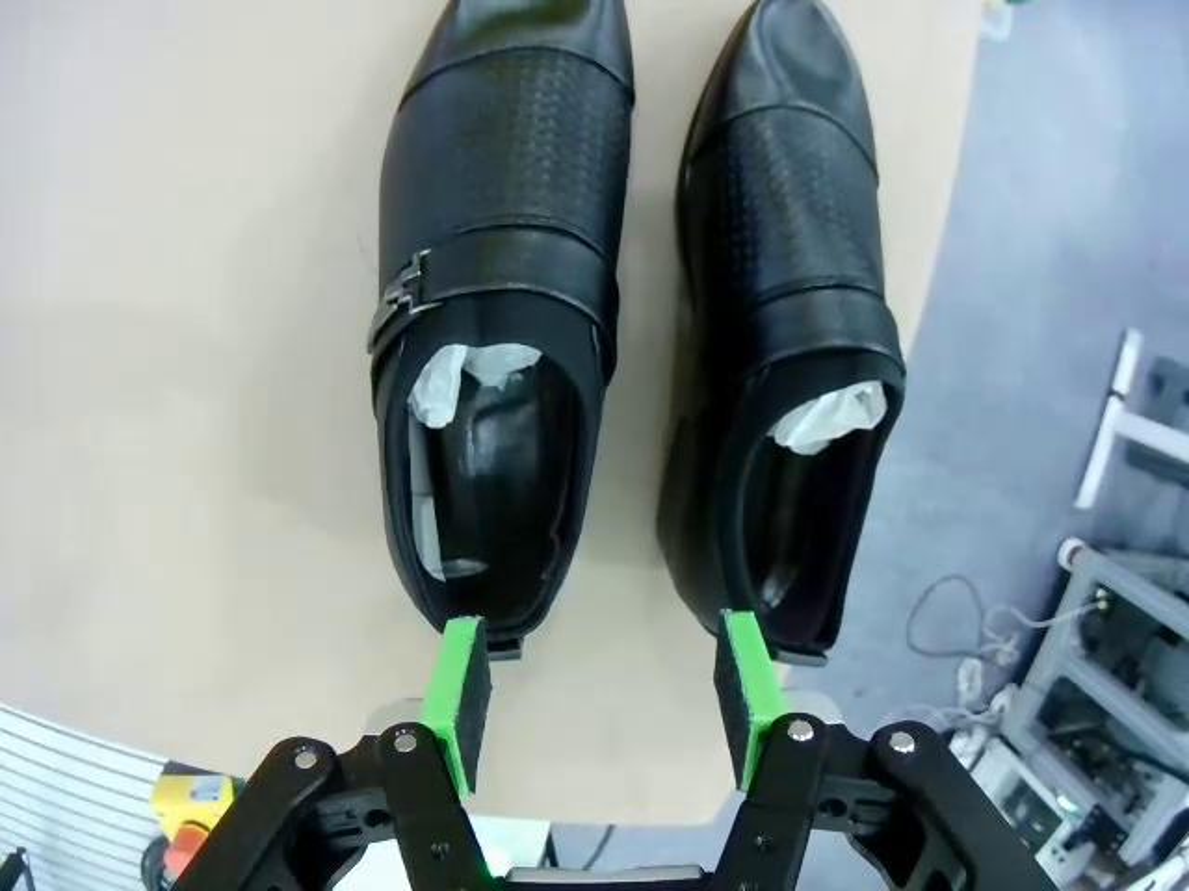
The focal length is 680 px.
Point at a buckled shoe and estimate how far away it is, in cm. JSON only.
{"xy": [495, 281], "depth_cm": 18.0}
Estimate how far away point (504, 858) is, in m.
0.518
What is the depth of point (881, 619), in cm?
150.9
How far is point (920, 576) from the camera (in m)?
1.492
